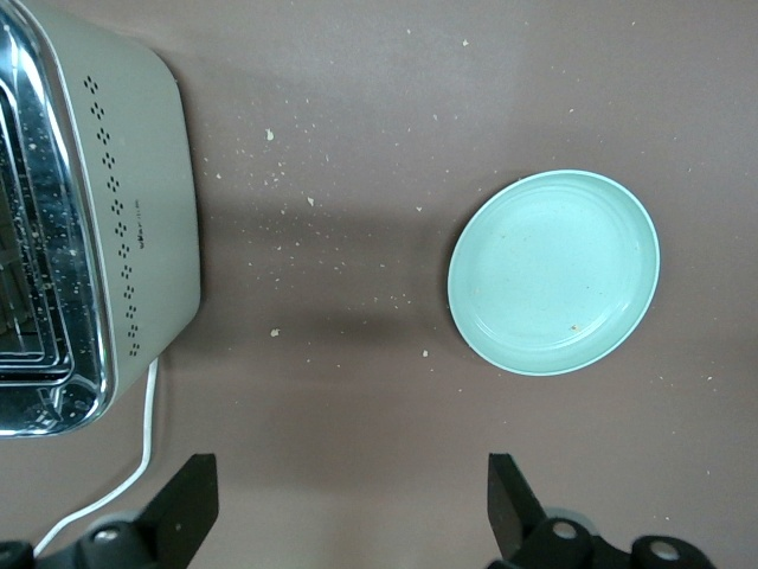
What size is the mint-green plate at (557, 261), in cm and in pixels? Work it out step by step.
Real span ≈ 19.9 cm
Opposite edges: (449, 273), (657, 273)
Apparent span = 657 - 449 = 208 px
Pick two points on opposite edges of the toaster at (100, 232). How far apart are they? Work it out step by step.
Real span ≈ 23.5 cm
Opposite edges: (100, 29), (100, 415)
Apparent span = 415 - 29 = 386 px
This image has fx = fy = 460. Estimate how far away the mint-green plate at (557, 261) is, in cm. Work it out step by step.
Distance = focal length × real span / apparent span = 460 × 19.9 / 208 = 44.0 cm
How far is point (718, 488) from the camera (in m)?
0.542
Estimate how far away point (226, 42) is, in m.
0.370
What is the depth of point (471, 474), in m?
0.520
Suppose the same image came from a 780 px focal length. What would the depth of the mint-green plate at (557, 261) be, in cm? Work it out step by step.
Distance = focal length × real span / apparent span = 780 × 19.9 / 208 = 74.6 cm
